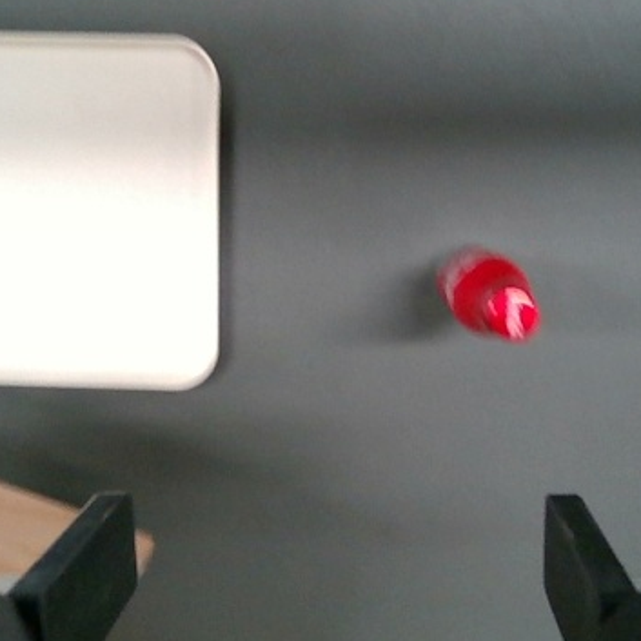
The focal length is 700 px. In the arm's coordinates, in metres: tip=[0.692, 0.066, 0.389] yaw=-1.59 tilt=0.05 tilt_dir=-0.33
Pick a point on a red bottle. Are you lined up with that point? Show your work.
Red bottle: at (493, 296)
Spot straight below the gripper: (358, 294)
Error right in the picture ≈ 0.075 m
Error up in the picture ≈ 0.018 m
Picture right, in the arm's axes = (cos(yaw), sin(yaw)) = (cos(-1.59), sin(-1.59)) = (-0.019, -1.000)
Picture up, in the arm's axes = (-sin(yaw), cos(yaw)) = (1.000, -0.019)
Move = error right × picture right + error up × picture up = 0.075 × (-0.019, -1.000) + 0.018 × (1.000, -0.019) = (0.017, -0.075) m
New position = tip + move = (0.692, 0.066) + (0.017, -0.075) = (0.709, -0.009) m
Distance to move = √(0.017² + (-0.075)²) = 0.077 m
Lined up (within 0.02 m)? 0.077 ≥ 0.02, so no
